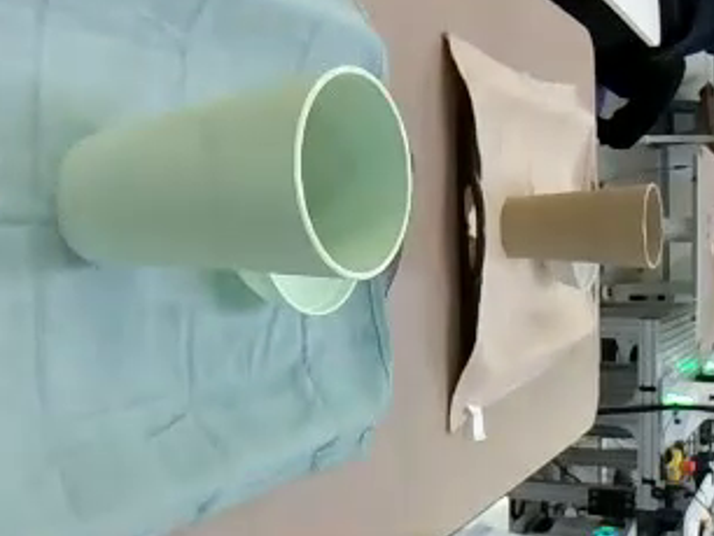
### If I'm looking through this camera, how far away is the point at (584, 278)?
around 1092 mm

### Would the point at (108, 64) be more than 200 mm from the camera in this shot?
yes

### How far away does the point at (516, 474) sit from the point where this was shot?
around 940 mm

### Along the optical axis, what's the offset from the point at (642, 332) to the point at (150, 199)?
around -2232 mm

